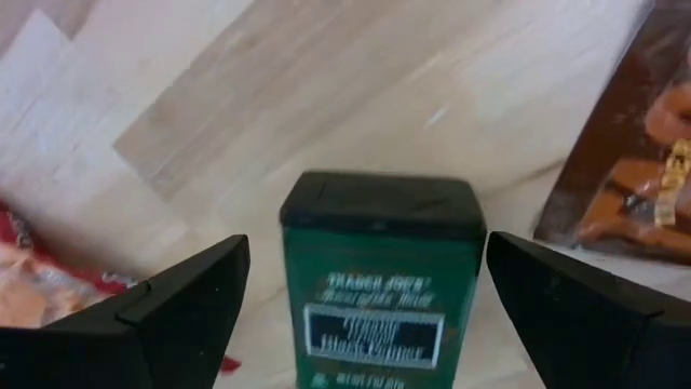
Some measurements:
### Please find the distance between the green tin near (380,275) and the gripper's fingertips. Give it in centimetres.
1.0 cm.

